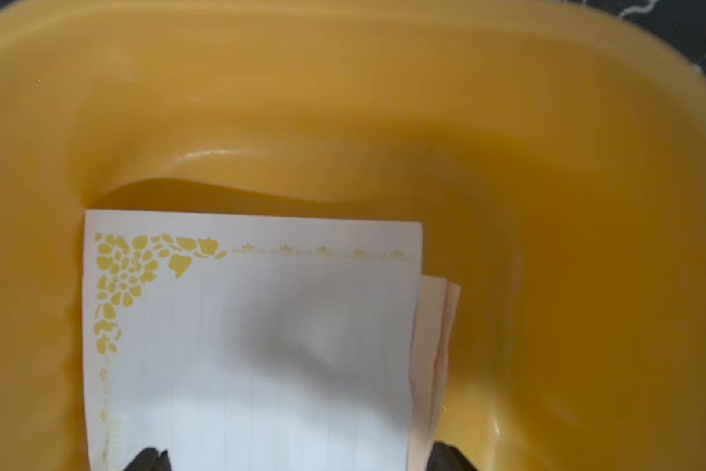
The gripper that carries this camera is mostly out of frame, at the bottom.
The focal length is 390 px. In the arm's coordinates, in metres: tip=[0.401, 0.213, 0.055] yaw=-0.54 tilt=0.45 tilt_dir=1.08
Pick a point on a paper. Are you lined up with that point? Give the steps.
Paper: pixel (253, 374)
Where the gripper would land: (303, 432)
Gap right in the image ~ -0.015 m
Gap up in the image ~ 0.015 m
Image right, in the arm's axes = (cos(yaw), sin(yaw)) = (cos(-0.54), sin(-0.54)) = (0.858, -0.514)
Image up, in the arm's axes = (-sin(yaw), cos(yaw)) = (0.514, 0.858)
Move = gap right * image right + gap up * image up = -0.015 * (0.858, -0.514) + 0.015 * (0.514, 0.858) = (-0.005, 0.021) m
Target = tip + move = (0.401, 0.213) + (-0.005, 0.021) = (0.396, 0.234) m
Distance to move = sqrt((-0.005)**2 + 0.021**2) = 0.022 m
Lined up (within 0.02 m)? 0.022 >= 0.02, so no
